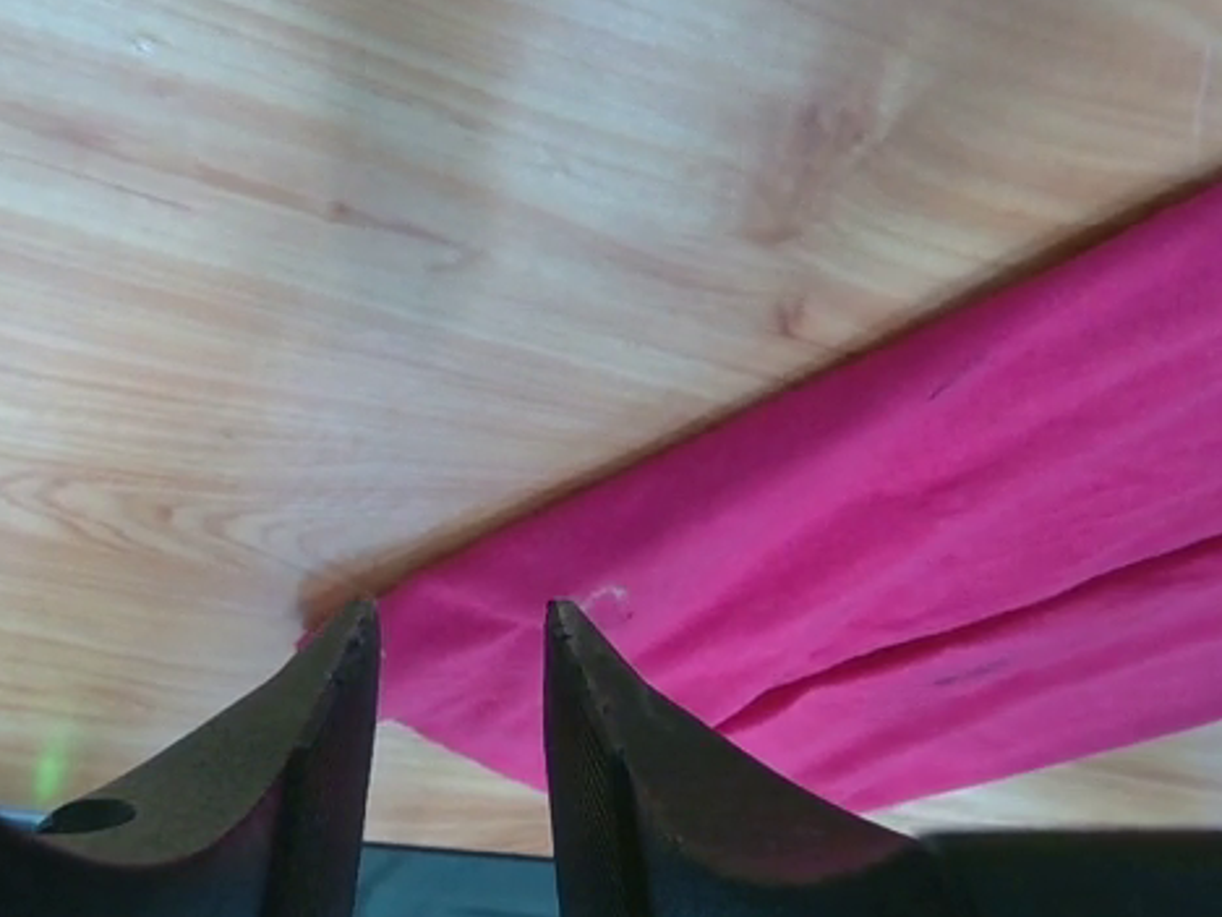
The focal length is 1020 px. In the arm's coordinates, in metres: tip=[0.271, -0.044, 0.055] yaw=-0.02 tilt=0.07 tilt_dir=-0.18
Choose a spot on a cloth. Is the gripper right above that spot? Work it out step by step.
Cloth: at (980, 555)
Spot straight below the gripper: (441, 389)
Offset right in the image ≈ 0.117 m
Offset up in the image ≈ -0.053 m
Image right, in the arm's axes = (cos(yaw), sin(yaw)) = (cos(-0.02), sin(-0.02)) = (1.000, -0.020)
Image up, in the arm's axes = (-sin(yaw), cos(yaw)) = (0.020, 1.000)
Move = offset right * image right + offset up * image up = 0.117 * (1.000, -0.020) + (-0.053) * (0.020, 1.000) = (0.116, -0.055) m
Target = tip + move = (0.271, -0.044) + (0.116, -0.055) = (0.387, -0.099) m
Length of the move = sqrt(0.116^2 + (-0.055)^2) = 0.128 m
Lined up (within 0.02 m)? 0.128 >= 0.02, so no
